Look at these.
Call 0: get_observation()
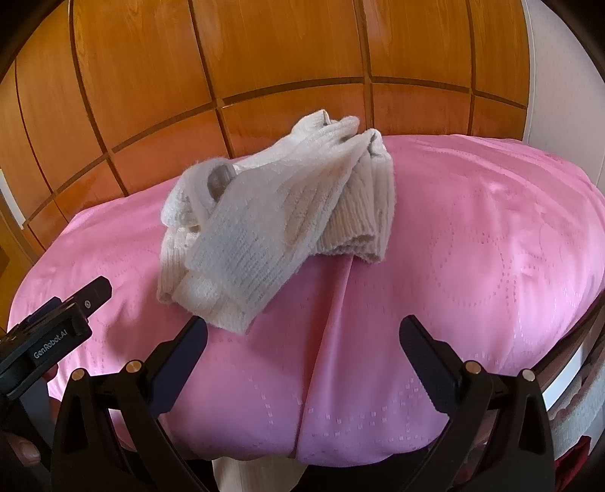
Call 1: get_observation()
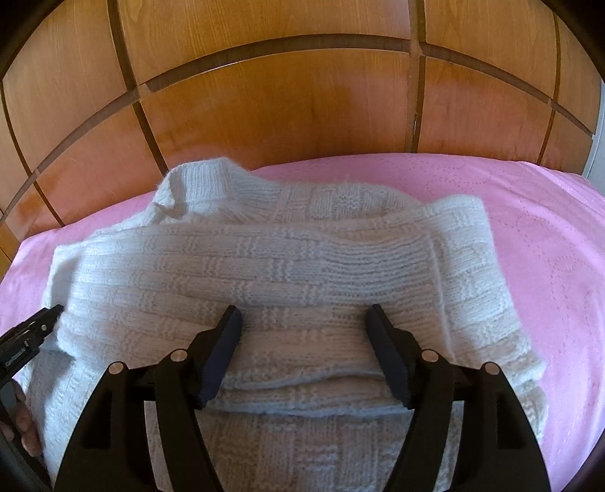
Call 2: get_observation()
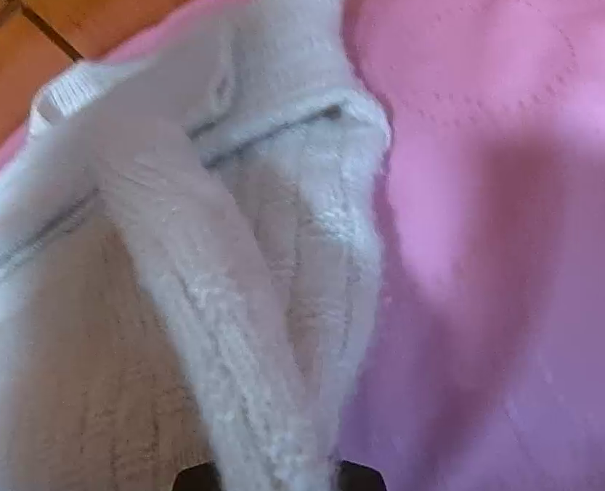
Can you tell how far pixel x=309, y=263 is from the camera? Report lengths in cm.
13.6
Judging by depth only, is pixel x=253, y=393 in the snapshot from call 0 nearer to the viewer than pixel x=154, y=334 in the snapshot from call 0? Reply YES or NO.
YES.
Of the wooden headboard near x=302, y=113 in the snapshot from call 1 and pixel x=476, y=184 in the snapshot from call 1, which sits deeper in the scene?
wooden headboard near x=302, y=113 in the snapshot from call 1
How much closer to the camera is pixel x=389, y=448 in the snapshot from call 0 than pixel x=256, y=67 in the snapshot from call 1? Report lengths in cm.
10.2
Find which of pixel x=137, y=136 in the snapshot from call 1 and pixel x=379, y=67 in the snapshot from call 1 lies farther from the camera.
pixel x=137, y=136 in the snapshot from call 1
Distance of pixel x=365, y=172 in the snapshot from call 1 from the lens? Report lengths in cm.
24.9
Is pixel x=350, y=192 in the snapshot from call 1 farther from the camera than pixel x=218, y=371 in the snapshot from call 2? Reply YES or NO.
YES.
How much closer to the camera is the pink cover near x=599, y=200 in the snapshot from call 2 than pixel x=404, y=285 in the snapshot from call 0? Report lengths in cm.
6.2
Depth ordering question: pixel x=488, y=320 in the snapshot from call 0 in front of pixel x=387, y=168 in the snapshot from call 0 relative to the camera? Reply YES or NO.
YES.
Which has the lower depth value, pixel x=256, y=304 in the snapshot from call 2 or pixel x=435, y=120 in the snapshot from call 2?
pixel x=256, y=304 in the snapshot from call 2
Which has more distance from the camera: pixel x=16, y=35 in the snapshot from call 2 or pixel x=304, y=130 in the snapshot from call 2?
pixel x=16, y=35 in the snapshot from call 2
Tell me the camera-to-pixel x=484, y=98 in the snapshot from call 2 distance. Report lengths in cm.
17.2
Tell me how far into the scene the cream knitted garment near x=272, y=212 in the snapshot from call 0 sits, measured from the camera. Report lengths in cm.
18.4
